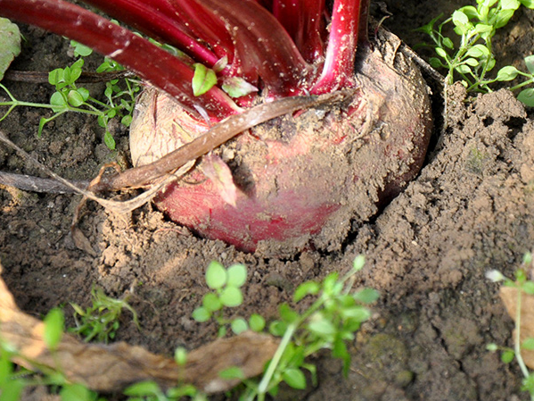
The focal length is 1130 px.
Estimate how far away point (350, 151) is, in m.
0.355
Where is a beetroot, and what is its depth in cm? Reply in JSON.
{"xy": [297, 162], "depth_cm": 35.0}
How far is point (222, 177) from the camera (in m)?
0.349
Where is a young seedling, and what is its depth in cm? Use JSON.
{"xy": [482, 26], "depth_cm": 38.0}
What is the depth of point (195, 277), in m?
0.352
